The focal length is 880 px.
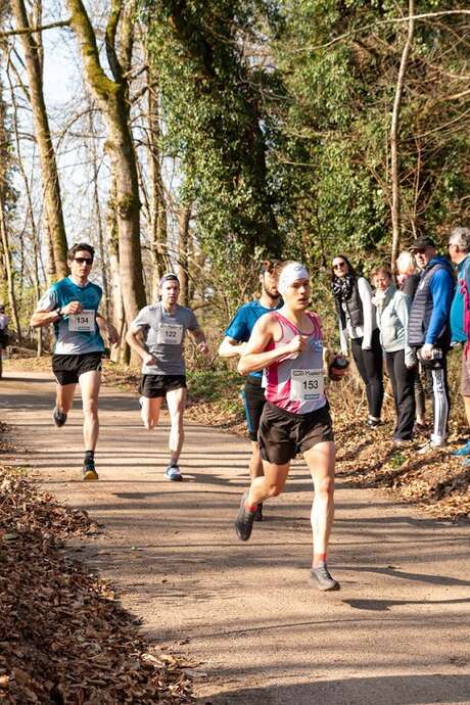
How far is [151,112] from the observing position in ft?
81.7

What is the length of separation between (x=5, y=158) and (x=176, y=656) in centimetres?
2949

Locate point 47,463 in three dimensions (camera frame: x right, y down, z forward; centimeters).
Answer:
(-216, 128, 1020)

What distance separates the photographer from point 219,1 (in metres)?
19.0

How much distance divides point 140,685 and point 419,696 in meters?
1.37

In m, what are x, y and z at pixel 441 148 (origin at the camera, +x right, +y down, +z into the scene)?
(3.65, -3.60, 15.59)

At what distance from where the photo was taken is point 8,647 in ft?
13.9

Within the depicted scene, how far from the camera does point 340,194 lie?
669 inches

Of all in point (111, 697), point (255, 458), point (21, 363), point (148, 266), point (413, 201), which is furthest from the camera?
point (148, 266)

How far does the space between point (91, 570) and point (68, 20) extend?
58.9ft

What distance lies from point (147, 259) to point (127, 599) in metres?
31.0

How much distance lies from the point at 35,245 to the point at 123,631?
35281 millimetres

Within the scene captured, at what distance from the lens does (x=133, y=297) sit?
70.9ft

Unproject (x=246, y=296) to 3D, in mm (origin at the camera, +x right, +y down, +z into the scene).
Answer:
(264, -1252, 19859)

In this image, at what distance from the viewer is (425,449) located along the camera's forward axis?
386 inches

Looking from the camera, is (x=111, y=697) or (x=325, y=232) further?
(x=325, y=232)

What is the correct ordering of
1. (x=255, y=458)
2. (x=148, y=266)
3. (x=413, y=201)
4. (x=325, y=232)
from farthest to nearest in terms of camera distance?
1. (x=148, y=266)
2. (x=325, y=232)
3. (x=413, y=201)
4. (x=255, y=458)

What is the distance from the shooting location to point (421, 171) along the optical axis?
619 inches

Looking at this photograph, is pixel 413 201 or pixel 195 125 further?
pixel 195 125

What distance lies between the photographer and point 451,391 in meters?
12.1

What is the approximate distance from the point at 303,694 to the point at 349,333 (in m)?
7.90

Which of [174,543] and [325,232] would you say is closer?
[174,543]

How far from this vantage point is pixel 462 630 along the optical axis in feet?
17.1
